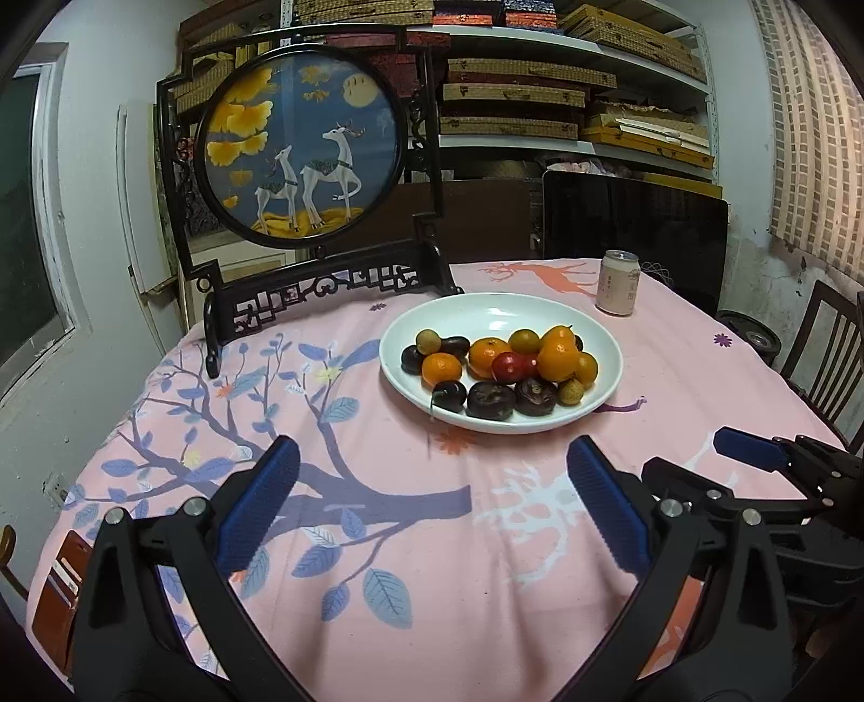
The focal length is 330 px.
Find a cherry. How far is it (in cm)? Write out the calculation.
Position in the image: (449, 395)
Opposite edges: (433, 390), (464, 400)
Span in the image = √((464 - 433)² + (400 - 390)²) = 33 px
Physical span ≈ 2.8 cm
Depth = focal length · physical span / span in the image = 330 · 2.8 / 33 = 28.0 cm
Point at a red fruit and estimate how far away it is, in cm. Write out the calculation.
Position in the image: (508, 366)
Opposite edges: (490, 368), (524, 368)
Span in the image = 524 - 490 = 34 px
Physical span ≈ 3.0 cm
Depth = focal length · physical span / span in the image = 330 · 3.0 / 34 = 29.1 cm
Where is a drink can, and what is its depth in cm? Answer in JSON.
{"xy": [618, 282], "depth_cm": 42.7}
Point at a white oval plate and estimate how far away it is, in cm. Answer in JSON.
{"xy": [501, 314], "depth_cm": 43.7}
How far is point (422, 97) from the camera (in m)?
0.400
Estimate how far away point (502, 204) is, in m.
1.119
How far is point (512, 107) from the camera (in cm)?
98.2
